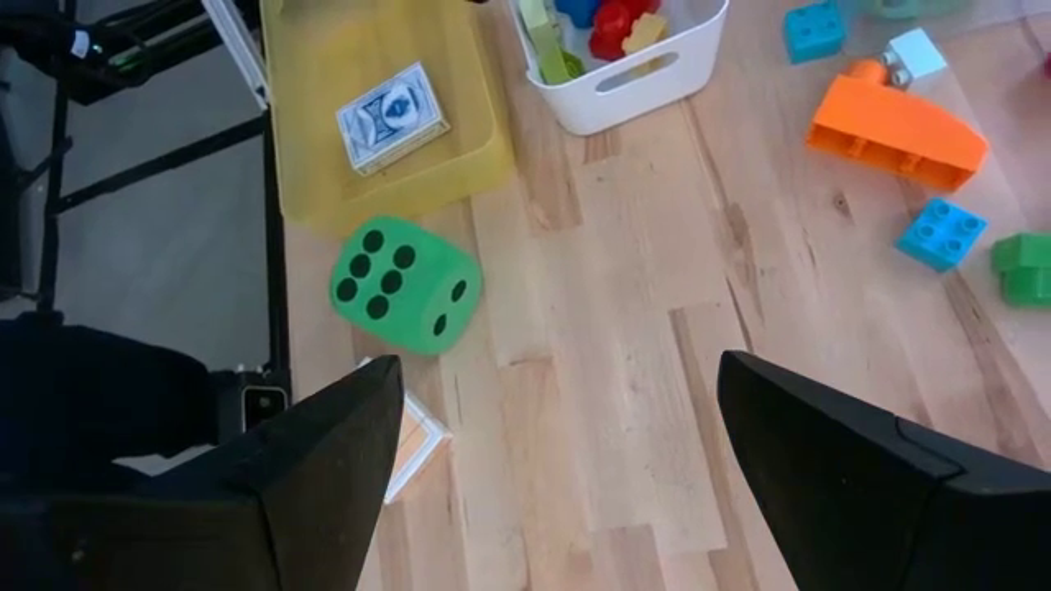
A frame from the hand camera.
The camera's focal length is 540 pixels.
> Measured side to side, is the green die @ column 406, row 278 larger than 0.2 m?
Nope.
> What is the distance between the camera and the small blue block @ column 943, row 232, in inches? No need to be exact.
12
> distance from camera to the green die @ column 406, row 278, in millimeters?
355
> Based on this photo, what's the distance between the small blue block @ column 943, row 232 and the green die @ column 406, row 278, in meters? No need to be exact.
0.33
